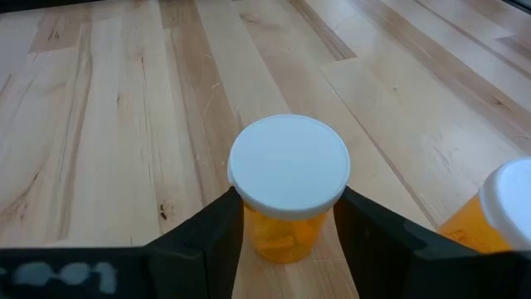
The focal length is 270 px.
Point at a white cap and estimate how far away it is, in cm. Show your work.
Pixel: (288, 170)
Edges: (229, 155), (347, 178)
Span in pixels = √((347 − 229)² + (178 − 155)²) = 120 px
Real span ≈ 4.3 cm
Depth = focal length × real span ÷ span in pixels = 270 × 4.3 ÷ 120 = 9.7 cm
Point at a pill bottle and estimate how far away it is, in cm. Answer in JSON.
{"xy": [489, 225], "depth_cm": 9.2}
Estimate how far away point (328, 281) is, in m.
0.133
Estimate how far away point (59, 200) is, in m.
0.162
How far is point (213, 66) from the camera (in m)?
0.246
